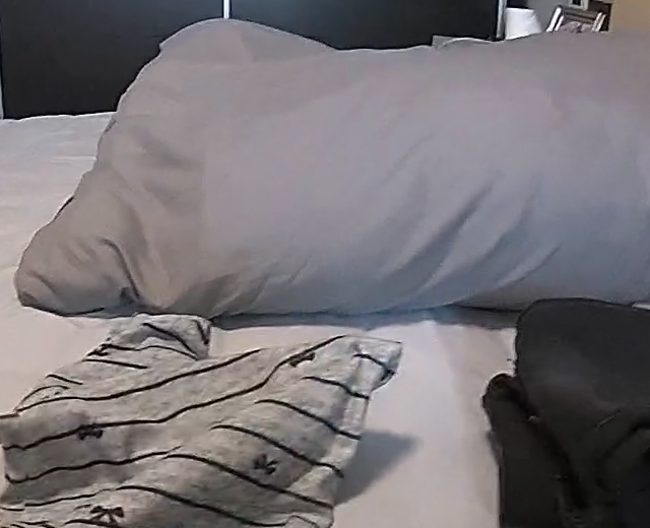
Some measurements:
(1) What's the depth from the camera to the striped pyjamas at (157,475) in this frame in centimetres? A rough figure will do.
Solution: 40 centimeters
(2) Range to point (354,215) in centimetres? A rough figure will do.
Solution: 70 centimeters
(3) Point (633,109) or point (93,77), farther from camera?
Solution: point (93,77)
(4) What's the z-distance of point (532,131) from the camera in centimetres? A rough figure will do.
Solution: 75 centimeters
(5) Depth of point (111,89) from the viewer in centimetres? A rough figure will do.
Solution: 244 centimeters
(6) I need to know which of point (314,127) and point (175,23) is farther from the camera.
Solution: point (175,23)
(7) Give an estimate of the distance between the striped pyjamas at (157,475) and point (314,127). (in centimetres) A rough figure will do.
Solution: 47 centimeters
